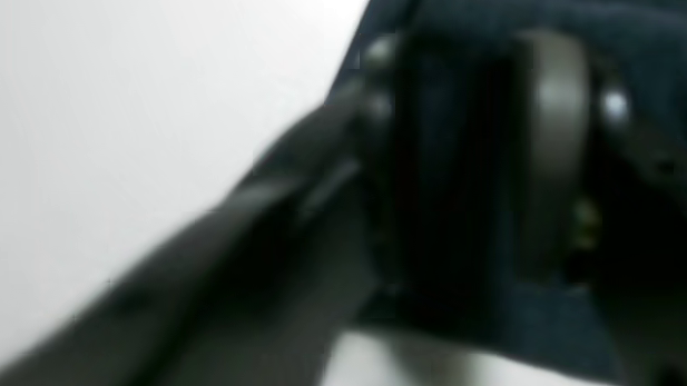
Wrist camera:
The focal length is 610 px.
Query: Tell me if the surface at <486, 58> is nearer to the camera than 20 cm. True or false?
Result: True
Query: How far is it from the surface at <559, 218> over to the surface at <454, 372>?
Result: ~5.9 cm
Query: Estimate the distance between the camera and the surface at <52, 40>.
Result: ~13.5 cm
